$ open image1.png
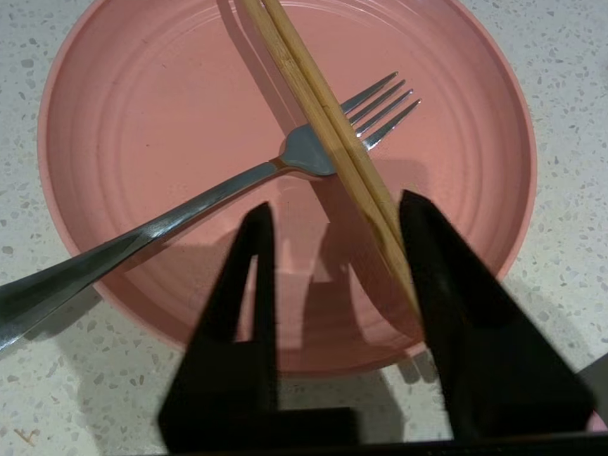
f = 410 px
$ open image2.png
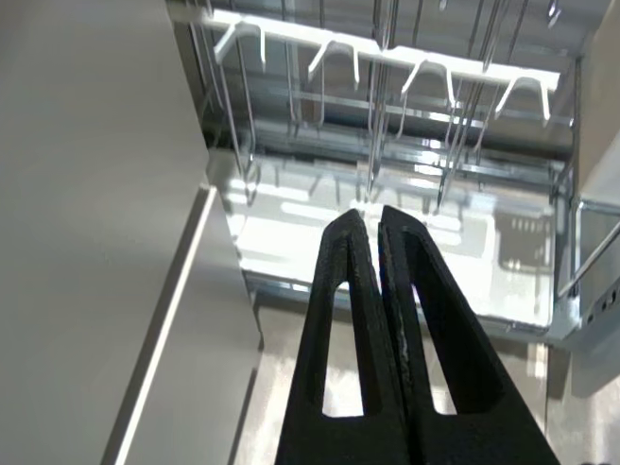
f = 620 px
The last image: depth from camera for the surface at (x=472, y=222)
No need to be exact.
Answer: Roughly 725mm.
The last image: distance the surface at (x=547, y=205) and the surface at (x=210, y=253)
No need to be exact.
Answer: 453mm or so.
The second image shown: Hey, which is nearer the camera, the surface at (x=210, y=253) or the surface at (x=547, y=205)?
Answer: It looks like the surface at (x=210, y=253) is nearer.
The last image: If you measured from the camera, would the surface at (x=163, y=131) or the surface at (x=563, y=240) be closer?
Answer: The surface at (x=163, y=131) is nearer the lens.
